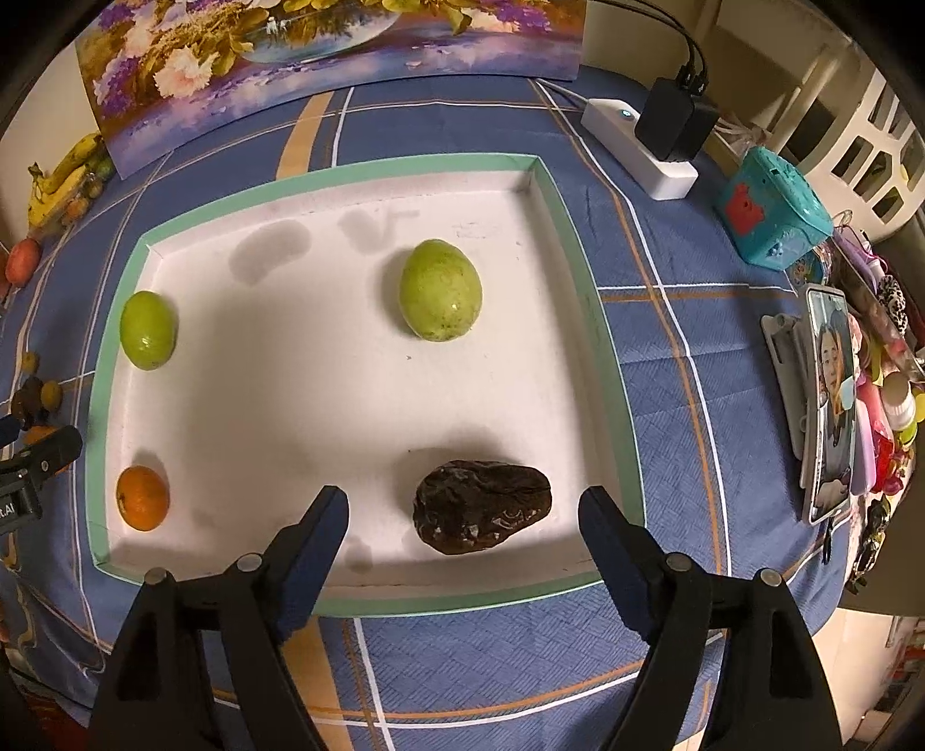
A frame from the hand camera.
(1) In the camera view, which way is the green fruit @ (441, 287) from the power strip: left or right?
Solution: left
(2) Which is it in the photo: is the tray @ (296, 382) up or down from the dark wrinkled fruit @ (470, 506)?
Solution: up
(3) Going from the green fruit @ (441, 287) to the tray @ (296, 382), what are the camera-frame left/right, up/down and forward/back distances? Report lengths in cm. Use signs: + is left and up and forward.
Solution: (7.5, -3.8, 2.2)
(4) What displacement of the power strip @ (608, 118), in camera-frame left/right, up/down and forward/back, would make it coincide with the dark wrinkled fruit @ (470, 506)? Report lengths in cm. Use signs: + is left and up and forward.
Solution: (12.4, -27.9, -9.1)
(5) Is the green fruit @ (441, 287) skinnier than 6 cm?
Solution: Yes.
